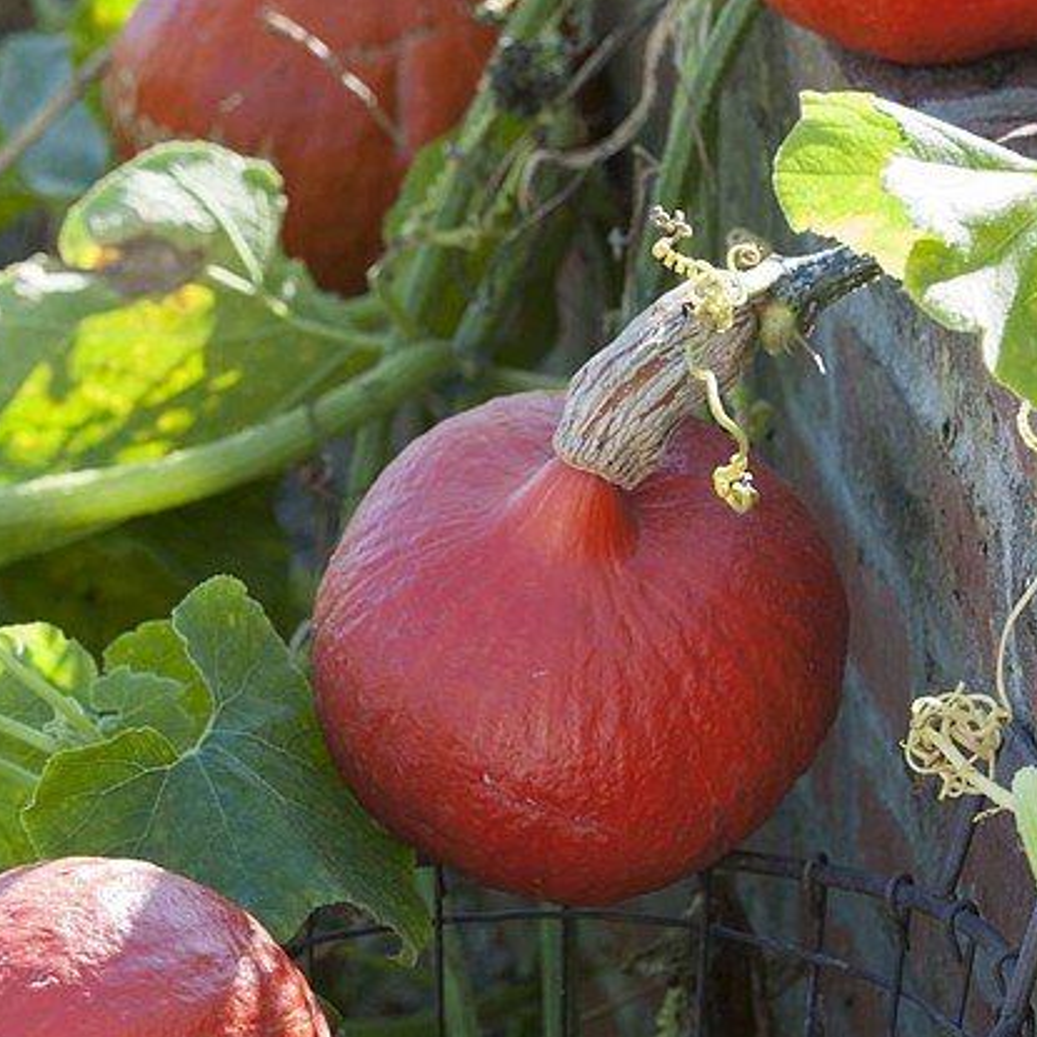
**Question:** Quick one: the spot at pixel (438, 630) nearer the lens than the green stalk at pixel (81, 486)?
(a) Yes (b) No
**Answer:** (a) Yes

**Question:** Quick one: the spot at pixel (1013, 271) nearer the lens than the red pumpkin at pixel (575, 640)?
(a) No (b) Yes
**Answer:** (b) Yes

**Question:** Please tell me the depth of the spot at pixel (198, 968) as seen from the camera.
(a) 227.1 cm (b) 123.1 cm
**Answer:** (b) 123.1 cm

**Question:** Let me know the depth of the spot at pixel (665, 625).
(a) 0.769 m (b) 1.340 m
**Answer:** (b) 1.340 m

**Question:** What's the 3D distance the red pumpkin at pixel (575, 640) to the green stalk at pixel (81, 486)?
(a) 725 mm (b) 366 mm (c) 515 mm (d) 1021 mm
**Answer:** (b) 366 mm

